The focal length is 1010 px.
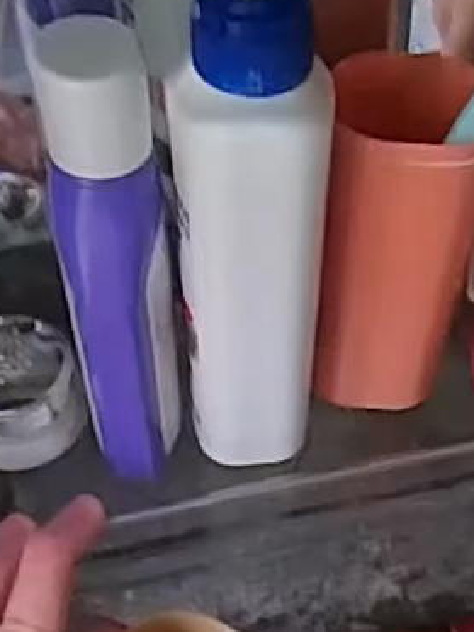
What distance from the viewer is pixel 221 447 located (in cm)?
42.8

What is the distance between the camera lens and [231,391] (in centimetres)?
38.7

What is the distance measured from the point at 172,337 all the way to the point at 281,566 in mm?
357

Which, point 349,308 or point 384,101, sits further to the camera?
point 349,308

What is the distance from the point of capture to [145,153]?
1.065 feet

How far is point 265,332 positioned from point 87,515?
3.83 inches

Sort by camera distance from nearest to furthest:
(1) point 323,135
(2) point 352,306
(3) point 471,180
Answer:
(1) point 323,135 → (3) point 471,180 → (2) point 352,306

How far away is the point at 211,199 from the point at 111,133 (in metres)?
0.035

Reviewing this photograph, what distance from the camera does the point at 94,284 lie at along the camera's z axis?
345 millimetres

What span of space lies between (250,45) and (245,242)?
0.062 m

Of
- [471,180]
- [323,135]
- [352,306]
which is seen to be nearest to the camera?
[323,135]

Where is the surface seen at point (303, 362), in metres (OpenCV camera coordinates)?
(0.026, 0.018, 0.397)

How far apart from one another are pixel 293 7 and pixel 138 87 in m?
0.050

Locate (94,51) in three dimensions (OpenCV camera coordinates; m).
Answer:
(-0.039, -0.073, 0.299)

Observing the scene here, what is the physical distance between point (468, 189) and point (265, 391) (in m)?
0.106

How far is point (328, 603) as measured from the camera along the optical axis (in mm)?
754

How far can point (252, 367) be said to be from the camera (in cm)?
37.4

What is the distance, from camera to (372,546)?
70.8 centimetres

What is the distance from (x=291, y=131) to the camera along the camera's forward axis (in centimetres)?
30.6

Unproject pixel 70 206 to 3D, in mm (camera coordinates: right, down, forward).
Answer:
(-52, -34, 334)

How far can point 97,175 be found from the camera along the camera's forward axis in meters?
0.322

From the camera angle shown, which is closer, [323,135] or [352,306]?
[323,135]
